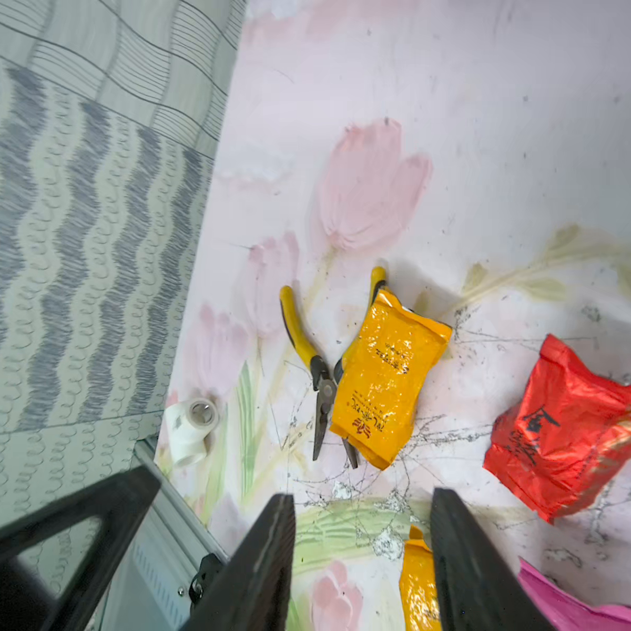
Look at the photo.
Should the jaws be shifted right to match up with the red packet @ [565, 439]?

yes

how far in front of the tool tip is the red packet @ [565, 439], along the approach
Report lengths in cm. Leave out the unit.

6.8

